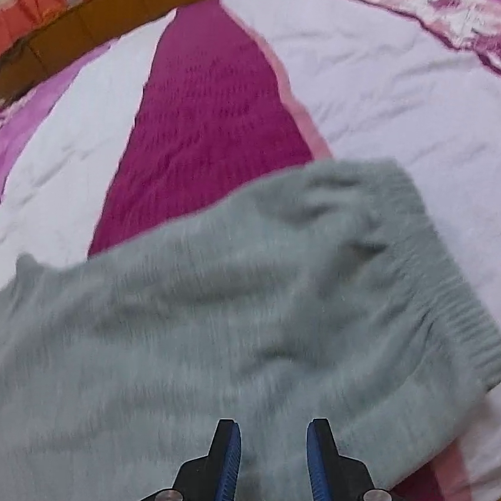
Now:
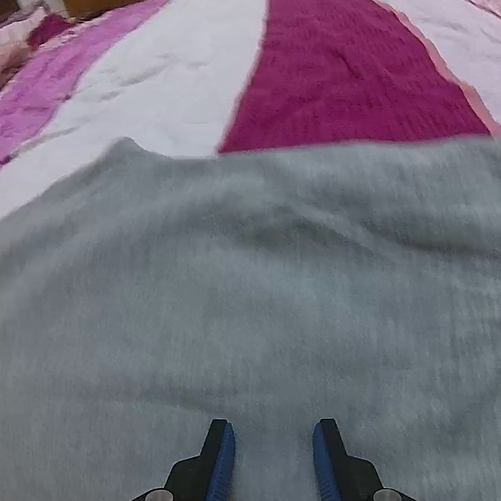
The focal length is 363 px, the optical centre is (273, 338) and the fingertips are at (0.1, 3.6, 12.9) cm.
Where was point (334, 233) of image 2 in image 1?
[143, 310]
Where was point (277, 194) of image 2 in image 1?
[109, 289]
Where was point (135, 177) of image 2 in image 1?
[37, 289]
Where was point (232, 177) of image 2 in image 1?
[88, 280]
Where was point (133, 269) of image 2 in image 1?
[40, 363]
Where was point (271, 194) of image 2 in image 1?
[107, 289]
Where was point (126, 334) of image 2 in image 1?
[41, 409]
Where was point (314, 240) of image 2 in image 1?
[134, 317]
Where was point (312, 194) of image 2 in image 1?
[126, 284]
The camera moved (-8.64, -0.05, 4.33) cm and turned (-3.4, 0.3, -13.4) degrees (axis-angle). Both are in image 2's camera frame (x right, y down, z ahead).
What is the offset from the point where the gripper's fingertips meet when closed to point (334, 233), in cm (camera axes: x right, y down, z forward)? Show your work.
Same point in image 1: (143, 310)
Lens distortion: small
With the camera's turn undone = (143, 310) rotated by (3.4, -0.3, 13.4) degrees = (152, 258)
Disparity in x = 152 − 334 = -182 px
Pixels from centre = 152 − 273 = -121 px
Depth = (focal length × move right − pixels from centre × move ahead) / disparity = (363 × (-8.64) − (-121) × 4.33) / (-182) = (-3136.32 − (-523.93)) / (-182) = -2612.39 / (-182) = 14.4 cm
Right of the camera ≈ 2.5 cm
Down from the camera ≈ -4.3 cm
Offset = (right, down, depth) − fingertips = (2.5, -4.3, 14.4) − (0.1, 3.6, 12.9) = (2.4, -7.9, 1.5) cm
Would the fingertips close on that exact spot? no
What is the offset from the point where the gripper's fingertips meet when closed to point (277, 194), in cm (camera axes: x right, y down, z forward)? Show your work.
Same point in image 1: (109, 289)
Lens distortion: too large to triangulate
Depth ≈ 14.3 cm
Right of the camera ≈ 0.2 cm
Down from the camera ≈ -6.0 cm
Offset = (right, down, depth) − fingertips = (0.2, -6.0, 14.3) − (0.1, 3.6, 12.9) = (0.1, -9.6, 1.4) cm
Would the fingertips close on that exact spot? no
